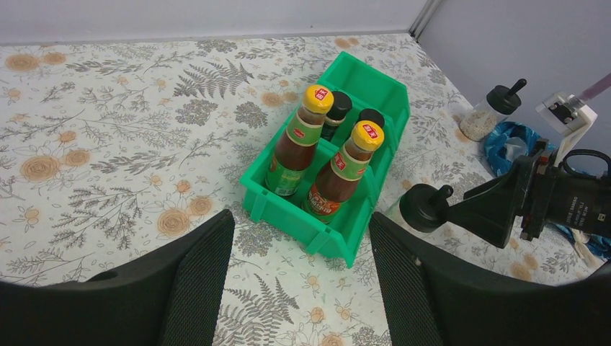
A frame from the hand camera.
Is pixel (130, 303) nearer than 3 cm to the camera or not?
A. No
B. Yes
A. No
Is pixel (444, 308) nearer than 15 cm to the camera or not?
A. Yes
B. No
A. Yes
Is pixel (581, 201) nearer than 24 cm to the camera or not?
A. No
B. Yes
A. No
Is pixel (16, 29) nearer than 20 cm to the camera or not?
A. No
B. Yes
A. No
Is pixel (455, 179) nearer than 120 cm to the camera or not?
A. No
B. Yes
B. Yes
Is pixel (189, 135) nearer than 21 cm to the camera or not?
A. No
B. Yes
A. No
